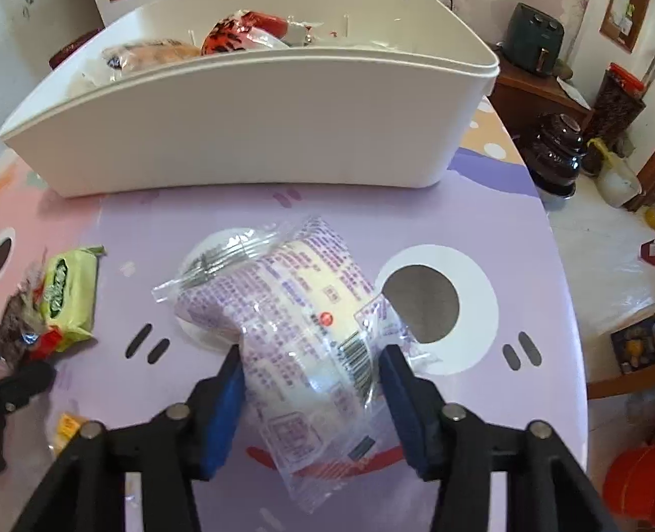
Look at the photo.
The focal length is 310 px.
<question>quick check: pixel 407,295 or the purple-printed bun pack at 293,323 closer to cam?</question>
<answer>the purple-printed bun pack at 293,323</answer>
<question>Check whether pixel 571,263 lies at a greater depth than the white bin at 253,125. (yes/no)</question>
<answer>yes</answer>
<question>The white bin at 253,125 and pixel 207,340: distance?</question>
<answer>10.4cm</answer>
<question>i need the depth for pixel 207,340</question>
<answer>13.6cm</answer>
